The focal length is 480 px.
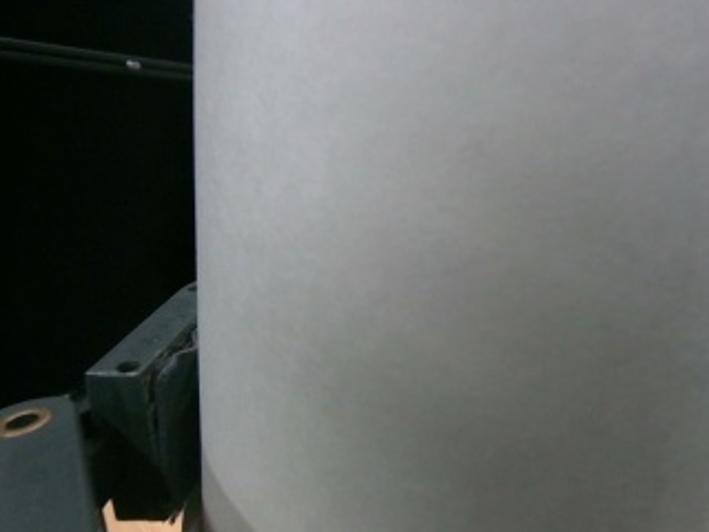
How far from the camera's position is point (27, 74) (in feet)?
3.445

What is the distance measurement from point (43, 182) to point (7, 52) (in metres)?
0.266

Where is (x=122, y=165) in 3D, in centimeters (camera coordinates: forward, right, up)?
(121.1, -55.4, 24.4)

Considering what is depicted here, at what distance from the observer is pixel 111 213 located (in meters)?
1.234

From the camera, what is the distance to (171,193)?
1.299m

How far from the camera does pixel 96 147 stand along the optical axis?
1.167 metres

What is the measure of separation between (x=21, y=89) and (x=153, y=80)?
26.1 cm

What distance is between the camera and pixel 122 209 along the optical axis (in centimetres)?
124.5

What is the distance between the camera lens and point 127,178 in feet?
4.026

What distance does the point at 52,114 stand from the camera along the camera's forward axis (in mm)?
1099

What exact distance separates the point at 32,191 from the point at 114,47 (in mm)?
369

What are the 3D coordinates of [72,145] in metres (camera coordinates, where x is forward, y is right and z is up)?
(1.140, -0.632, 0.273)

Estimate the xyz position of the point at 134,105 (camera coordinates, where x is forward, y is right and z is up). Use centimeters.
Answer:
(118.1, -51.6, 38.0)

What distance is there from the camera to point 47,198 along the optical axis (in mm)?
1147

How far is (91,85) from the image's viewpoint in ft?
3.679
